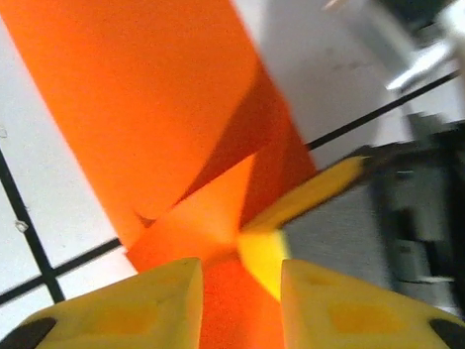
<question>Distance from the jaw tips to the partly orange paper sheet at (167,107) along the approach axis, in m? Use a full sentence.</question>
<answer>Along the gripper's pointing direction, the partly orange paper sheet at (167,107) lies ahead of the fingertips by 0.088 m.</answer>
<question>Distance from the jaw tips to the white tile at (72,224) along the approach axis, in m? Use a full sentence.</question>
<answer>Along the gripper's pointing direction, the white tile at (72,224) lies ahead of the fingertips by 0.048 m.</answer>
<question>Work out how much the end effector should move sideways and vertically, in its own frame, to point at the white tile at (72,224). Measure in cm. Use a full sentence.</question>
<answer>The sideways and vertical offset from the gripper's axis to the white tile at (72,224) is 6.3 cm to the left and 2.4 cm down.</answer>
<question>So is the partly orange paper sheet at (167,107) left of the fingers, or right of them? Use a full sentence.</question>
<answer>To bring the tool in line with the partly orange paper sheet at (167,107), nudge it left.</answer>
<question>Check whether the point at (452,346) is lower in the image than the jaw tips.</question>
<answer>Yes.</answer>
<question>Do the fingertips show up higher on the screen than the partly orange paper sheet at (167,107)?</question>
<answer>No.</answer>
